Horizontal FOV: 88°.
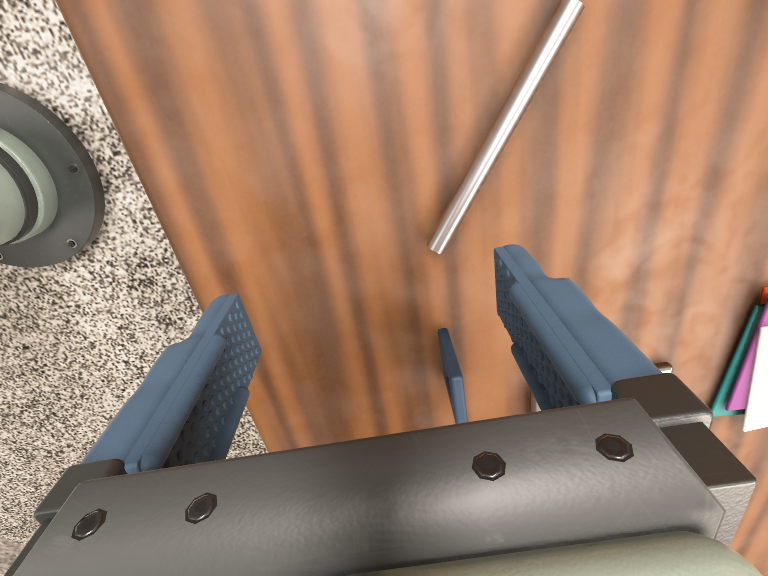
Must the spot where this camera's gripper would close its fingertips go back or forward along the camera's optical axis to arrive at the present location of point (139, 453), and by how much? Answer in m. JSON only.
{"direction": "back", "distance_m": 0.067}

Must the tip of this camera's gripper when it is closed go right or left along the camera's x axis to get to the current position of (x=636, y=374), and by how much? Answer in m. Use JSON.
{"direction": "right", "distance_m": 0.055}

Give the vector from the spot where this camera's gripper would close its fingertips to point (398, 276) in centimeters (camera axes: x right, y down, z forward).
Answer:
(1.7, -1.5, 18.9)

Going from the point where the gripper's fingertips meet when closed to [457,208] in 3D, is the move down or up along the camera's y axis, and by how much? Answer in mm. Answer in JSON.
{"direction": "up", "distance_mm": 65}

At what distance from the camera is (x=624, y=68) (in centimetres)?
27.3

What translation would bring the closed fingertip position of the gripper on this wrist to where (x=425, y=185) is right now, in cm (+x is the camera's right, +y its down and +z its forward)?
(3.7, -8.4, 15.3)

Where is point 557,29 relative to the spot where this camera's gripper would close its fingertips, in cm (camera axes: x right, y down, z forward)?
(11.3, -16.6, 9.4)

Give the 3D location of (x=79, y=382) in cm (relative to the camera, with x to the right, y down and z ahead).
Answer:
(-105.8, 32.8, 138.9)

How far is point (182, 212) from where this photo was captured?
1.014 ft

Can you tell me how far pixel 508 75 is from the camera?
27.3 centimetres

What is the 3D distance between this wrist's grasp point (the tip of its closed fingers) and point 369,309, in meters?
0.204

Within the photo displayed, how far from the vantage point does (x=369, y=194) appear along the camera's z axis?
1.010ft

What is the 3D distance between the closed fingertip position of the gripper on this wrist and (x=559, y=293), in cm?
6.9

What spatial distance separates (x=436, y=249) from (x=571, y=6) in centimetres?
17.4

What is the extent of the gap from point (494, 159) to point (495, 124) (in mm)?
23

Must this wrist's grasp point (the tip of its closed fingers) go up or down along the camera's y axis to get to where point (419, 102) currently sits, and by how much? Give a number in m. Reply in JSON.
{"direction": "up", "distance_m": 0.135}

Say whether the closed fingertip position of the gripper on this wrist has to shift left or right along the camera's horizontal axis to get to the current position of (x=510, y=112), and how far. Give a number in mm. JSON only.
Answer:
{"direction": "right", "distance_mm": 90}

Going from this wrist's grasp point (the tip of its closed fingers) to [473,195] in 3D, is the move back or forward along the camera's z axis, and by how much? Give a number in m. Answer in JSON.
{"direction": "forward", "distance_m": 0.142}

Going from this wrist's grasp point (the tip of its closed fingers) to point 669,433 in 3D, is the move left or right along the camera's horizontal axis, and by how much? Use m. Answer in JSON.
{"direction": "right", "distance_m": 0.054}
